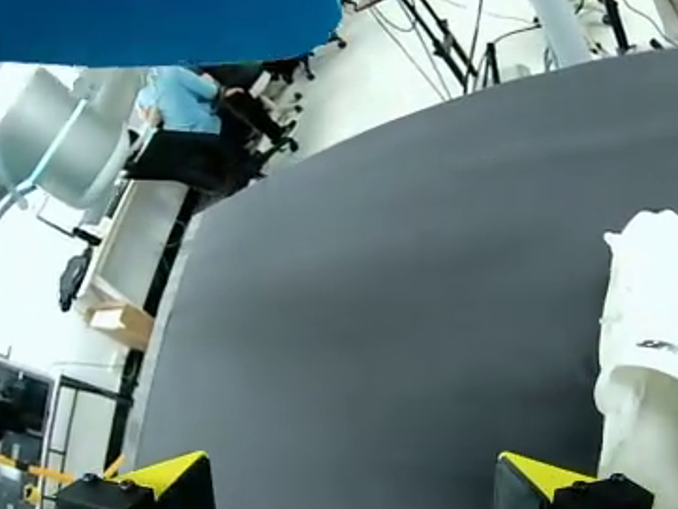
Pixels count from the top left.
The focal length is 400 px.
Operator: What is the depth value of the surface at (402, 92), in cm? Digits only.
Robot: 206.5
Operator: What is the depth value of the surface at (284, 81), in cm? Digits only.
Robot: 338.4
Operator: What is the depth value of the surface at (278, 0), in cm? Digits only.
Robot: 11.4
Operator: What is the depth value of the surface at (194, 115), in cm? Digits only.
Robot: 196.7
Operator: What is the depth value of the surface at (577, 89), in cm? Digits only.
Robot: 36.6
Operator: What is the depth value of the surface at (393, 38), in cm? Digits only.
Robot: 232.3
